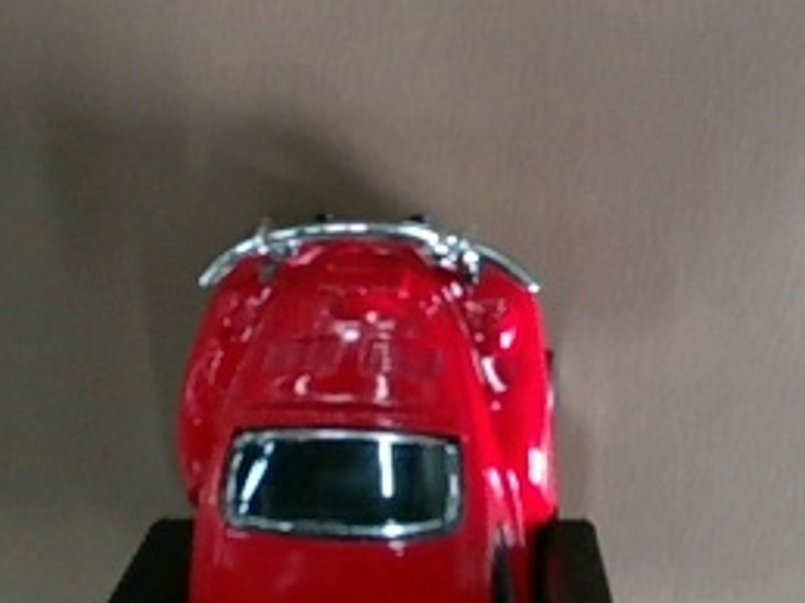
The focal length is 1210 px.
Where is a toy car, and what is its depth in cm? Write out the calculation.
Position in the image: (368, 371)
Edge pixels: (195, 543), (537, 539)
Size in pixels = sqrt((537 - 195)^2 + (543 - 539)^2) = 342 px
Actual size ≈ 3.9 cm
Depth = focal length * actual size / size in pixels = 1210 * 3.9 / 342 = 13.8 cm
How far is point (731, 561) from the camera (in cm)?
15.5
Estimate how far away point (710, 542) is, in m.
0.155
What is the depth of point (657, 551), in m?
0.156
